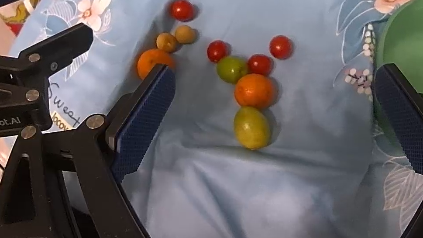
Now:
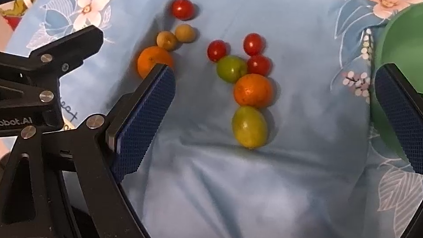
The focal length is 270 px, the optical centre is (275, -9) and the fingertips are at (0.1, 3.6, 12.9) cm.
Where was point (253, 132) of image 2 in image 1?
[255, 133]
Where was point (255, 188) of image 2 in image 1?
[258, 189]
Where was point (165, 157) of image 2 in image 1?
[167, 159]
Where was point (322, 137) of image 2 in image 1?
[326, 135]
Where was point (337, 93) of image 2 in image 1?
[341, 89]
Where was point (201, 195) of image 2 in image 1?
[204, 197]
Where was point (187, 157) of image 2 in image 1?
[189, 159]
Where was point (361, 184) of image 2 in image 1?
[366, 183]
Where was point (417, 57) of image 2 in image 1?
[421, 52]
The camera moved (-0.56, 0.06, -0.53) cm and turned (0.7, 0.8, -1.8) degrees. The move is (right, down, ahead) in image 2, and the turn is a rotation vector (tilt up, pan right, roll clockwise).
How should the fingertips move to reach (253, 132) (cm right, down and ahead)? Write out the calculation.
In image 1: (255, 133)
Lens distortion: too large to triangulate
Estimated depth ≈ 23.4 cm
Right of the camera ≈ -2.1 cm
Down from the camera ≈ 13.6 cm
From the fingertips = (right, down, depth) - fingertips = (-2.1, 13.6, 23.4) - (0.1, 3.6, 12.9) = (-2.2, 10.0, 10.5) cm
Would closing now pinch that exact spot? no
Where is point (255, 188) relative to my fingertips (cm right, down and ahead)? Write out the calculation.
In image 1: (258, 189)
Lens distortion: too large to triangulate
Estimated depth ≈ 20.9 cm
Right of the camera ≈ -1.9 cm
Down from the camera ≈ 19.0 cm
From the fingertips = (right, down, depth) - fingertips = (-1.9, 19.0, 20.9) - (0.1, 3.6, 12.9) = (-2.0, 15.4, 8.0) cm
Would closing now pinch that exact spot? no
